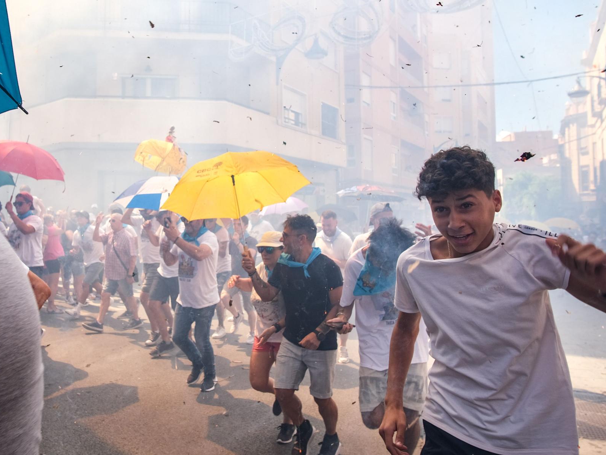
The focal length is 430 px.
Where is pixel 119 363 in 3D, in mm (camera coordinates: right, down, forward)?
(-2060, 1526, 4986)

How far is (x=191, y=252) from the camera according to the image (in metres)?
4.24

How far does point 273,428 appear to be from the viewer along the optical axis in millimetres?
3463

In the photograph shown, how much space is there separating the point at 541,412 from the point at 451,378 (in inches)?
11.8

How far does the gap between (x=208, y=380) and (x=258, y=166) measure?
226cm

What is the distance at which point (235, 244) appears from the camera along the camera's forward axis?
6953 millimetres

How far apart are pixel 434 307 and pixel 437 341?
138mm

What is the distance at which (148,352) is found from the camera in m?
5.36

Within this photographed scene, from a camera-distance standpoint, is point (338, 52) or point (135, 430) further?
point (338, 52)

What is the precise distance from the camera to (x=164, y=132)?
45.0 feet

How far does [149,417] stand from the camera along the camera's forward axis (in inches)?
144

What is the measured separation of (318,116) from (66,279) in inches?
434

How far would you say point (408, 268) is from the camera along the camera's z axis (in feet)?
5.52

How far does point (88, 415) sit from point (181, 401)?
0.74 meters

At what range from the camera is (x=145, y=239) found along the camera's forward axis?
6.35 meters

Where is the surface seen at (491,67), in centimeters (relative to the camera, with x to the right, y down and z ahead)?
(339, -288, 768)

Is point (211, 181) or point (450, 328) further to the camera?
point (211, 181)

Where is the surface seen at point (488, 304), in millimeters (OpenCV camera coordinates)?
(627, 261, 1449)

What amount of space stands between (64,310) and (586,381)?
770 centimetres

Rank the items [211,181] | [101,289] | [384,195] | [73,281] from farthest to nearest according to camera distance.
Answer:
[384,195] → [73,281] → [101,289] → [211,181]

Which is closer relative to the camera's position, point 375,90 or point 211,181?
point 211,181

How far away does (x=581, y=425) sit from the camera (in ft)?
11.0

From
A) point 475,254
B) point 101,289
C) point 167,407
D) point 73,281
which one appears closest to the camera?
point 475,254
